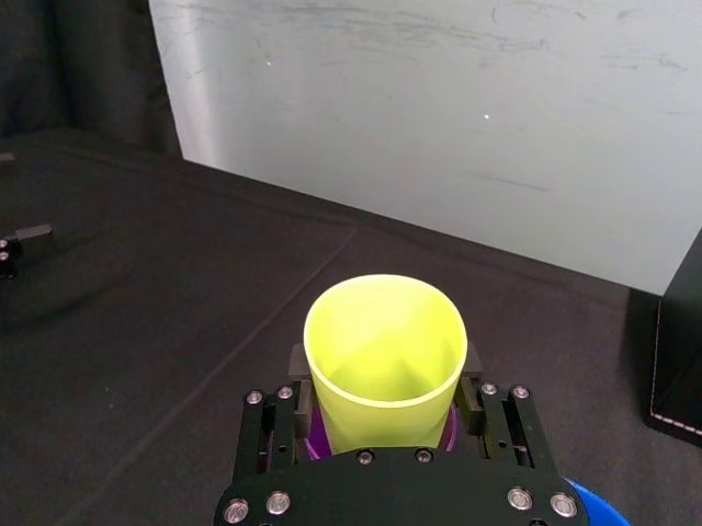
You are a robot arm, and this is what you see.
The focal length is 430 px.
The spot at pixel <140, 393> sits 28 centimeters from the camera.
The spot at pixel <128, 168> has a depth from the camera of 57 centimeters.
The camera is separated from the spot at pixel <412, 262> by 40 centimeters.
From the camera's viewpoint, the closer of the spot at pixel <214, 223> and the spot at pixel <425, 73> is the spot at pixel <214, 223>.
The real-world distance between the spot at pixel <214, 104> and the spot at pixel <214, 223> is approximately 54 centimeters.
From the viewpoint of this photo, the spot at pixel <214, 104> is 89 centimeters away.
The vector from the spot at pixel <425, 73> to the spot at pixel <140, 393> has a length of 56 centimeters.
